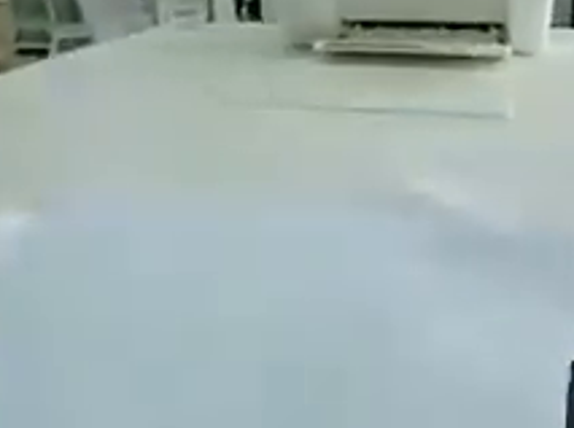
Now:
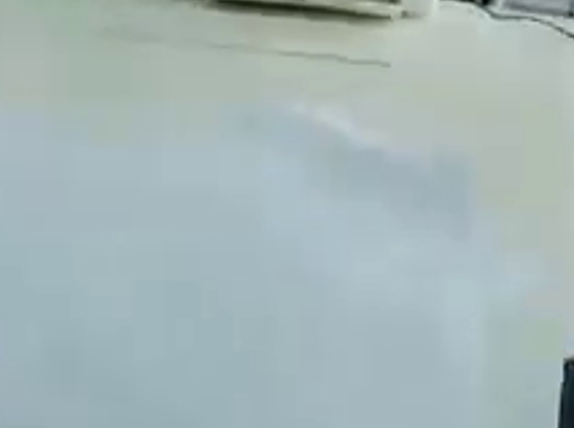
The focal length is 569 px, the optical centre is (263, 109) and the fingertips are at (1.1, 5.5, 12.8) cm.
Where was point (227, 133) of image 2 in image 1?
[342, 215]
